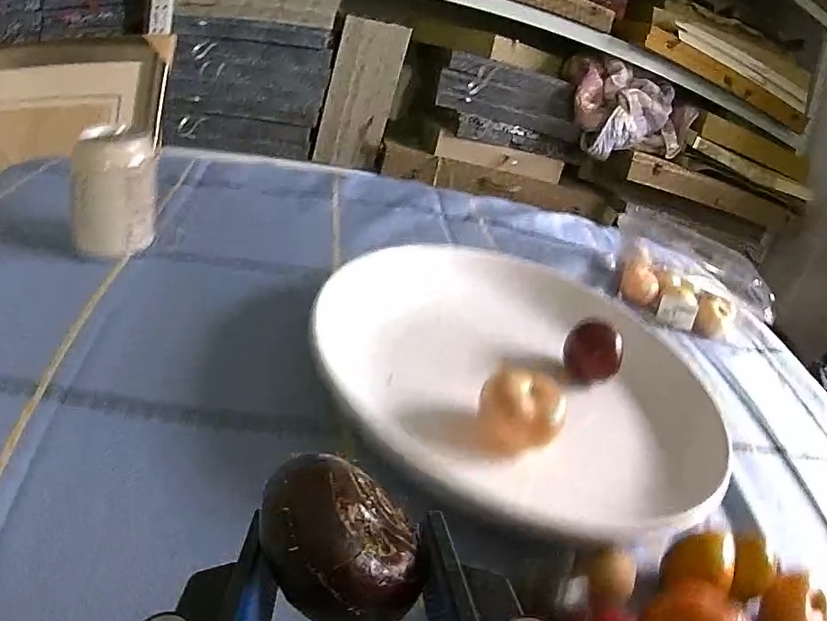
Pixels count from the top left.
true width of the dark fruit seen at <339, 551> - 4.1 cm
